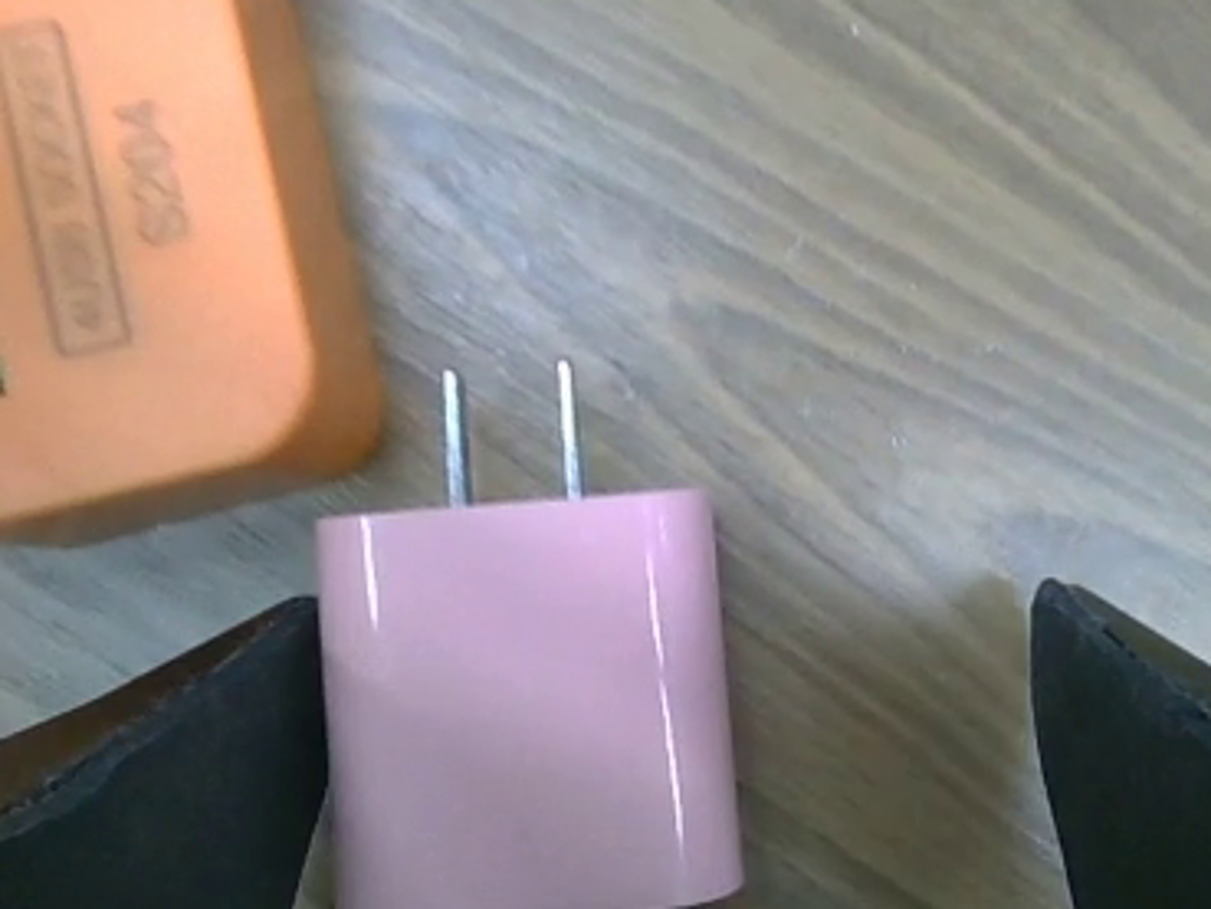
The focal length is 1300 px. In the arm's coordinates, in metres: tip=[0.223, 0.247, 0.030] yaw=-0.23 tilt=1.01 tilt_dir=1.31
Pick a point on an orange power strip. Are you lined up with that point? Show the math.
Orange power strip: at (70, 270)
Going straight down, the gripper lands at: (683, 627)
Error right in the picture ≈ -0.058 m
Error up in the picture ≈ 0.034 m
Picture right, in the arm's axes = (cos(yaw), sin(yaw)) = (cos(-0.23), sin(-0.23)) = (0.974, -0.228)
Picture up, in the arm's axes = (-sin(yaw), cos(yaw)) = (0.228, 0.974)
Move = error right * picture right + error up * picture up = -0.058 * (0.974, -0.228) + 0.034 * (0.228, 0.974) = (-0.049, 0.046) m
New position = tip + move = (0.223, 0.247) + (-0.049, 0.046) = (0.174, 0.293) m
Distance to move = sqrt((-0.049)^2 + 0.046^2) = 0.067 m
Lined up (within 0.02 m)? 0.067 >= 0.02, so no
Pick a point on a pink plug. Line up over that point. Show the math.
Pink plug: at (530, 687)
Going straight down, the gripper lands at: (683, 627)
Error right in the picture ≈ -0.015 m
Error up in the picture ≈ -0.006 m
Picture right, in the arm's axes = (cos(yaw), sin(yaw)) = (cos(-0.23), sin(-0.23)) = (0.974, -0.228)
Picture up, in the arm's axes = (-sin(yaw), cos(yaw)) = (0.228, 0.974)
Move = error right * picture right + error up * picture up = -0.015 * (0.974, -0.228) + (-0.006) * (0.228, 0.974) = (-0.016, -0.002) m
New position = tip + move = (0.223, 0.247) + (-0.016, -0.002) = (0.207, 0.245) m
Distance to move = sqrt((-0.016)^2 + (-0.002)^2) = 0.016 m
Lined up before moving (within 0.02 m)? 0.016 < 0.02, so yes
